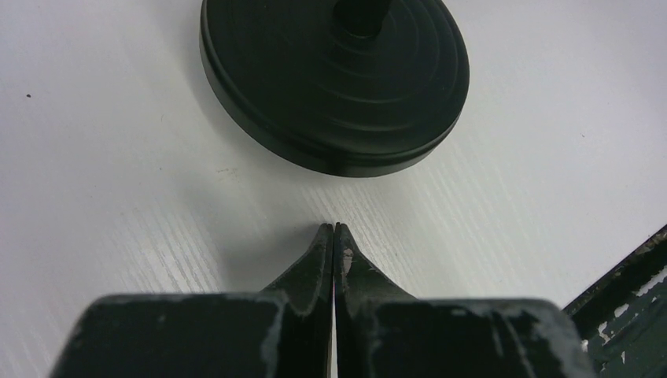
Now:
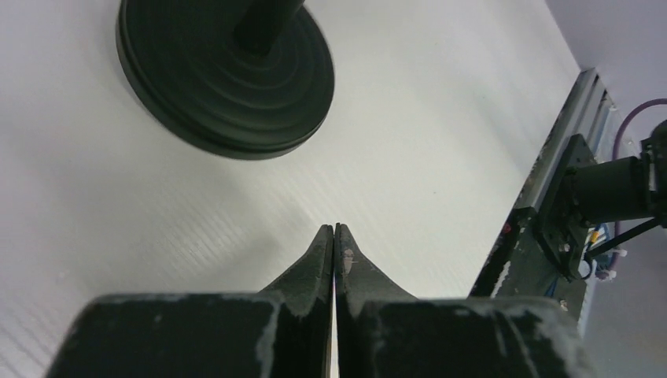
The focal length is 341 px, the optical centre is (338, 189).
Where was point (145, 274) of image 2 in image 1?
[232, 134]
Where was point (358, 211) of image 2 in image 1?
[470, 131]
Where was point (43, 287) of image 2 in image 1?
[150, 122]
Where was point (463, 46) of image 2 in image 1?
out of view
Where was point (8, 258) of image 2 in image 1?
[130, 90]
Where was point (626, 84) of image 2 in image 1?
out of view
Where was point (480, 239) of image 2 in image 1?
[642, 212]
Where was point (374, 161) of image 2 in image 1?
[504, 78]
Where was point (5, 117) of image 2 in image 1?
out of view
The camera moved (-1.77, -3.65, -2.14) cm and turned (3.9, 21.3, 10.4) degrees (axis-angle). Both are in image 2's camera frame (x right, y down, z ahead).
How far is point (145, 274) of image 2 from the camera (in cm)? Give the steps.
In image 1: (232, 134)
Lens distortion: small
With the camera's turn undone = (232, 134) rotated by (-3.9, -21.3, -10.4) degrees = (60, 186)
Parallax in y = 186 - 274 = -88 px
Pixels from centre = 186 - 189 = -3 px
Depth = (focal length × move down - pixels from centre × move ahead) / parallax = (341 × (-3.65) - (-3) × (-2.14)) / (-88) = (-1244.65 - 6.42) / (-88) = -1251.07 / (-88) = 14.2 cm
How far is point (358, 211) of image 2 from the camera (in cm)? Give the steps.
In image 1: (470, 131)
Lens distortion: small
With the camera's turn undone = (470, 131) rotated by (-3.9, -21.3, -10.4) degrees = (328, 148)
Parallax in y = 148 - 211 = -63 px
Pixels from centre = 148 - 189 = -41 px
Depth = (focal length × move down - pixels from centre × move ahead) / parallax = (341 × (-3.65) - (-41) × (-2.14)) / (-63) = (-1244.65 - 87.74) / (-63) = -1332.39 / (-63) = 21.1 cm
